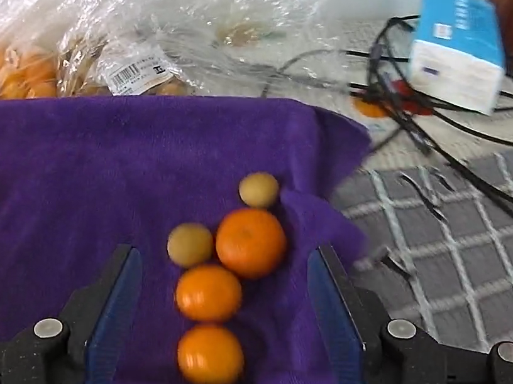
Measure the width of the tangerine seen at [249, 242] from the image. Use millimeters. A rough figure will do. Around 42 millimetres, I'd say.
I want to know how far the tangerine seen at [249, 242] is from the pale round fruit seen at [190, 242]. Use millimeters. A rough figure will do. Approximately 36 millimetres.
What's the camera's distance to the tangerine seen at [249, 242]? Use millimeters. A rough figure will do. The camera is 214 millimetres from the tangerine seen at [249, 242].
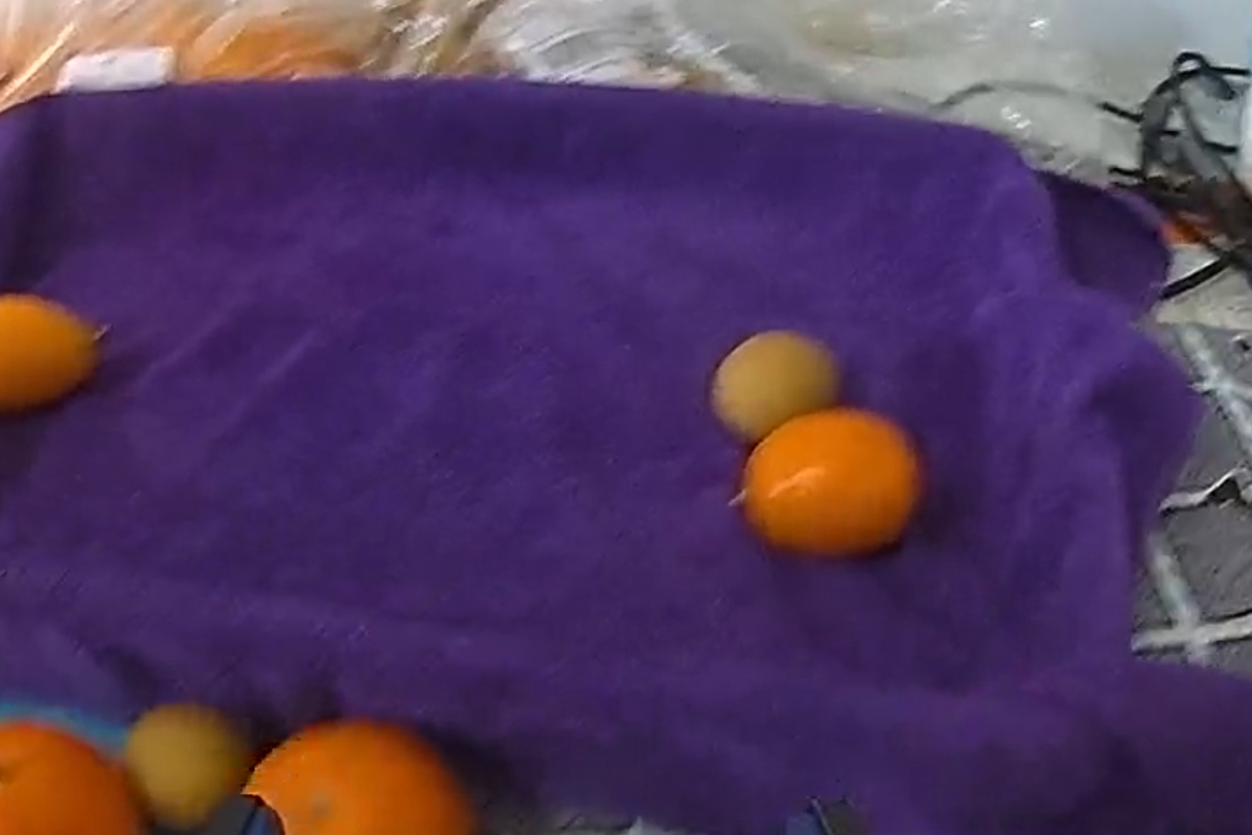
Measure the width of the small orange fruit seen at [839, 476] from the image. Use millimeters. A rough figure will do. Around 37 millimetres, I'd say.
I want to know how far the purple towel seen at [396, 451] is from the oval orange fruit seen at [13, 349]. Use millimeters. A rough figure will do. Approximately 109 millimetres.
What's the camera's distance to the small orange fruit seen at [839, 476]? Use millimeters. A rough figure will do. The camera is 215 millimetres from the small orange fruit seen at [839, 476].
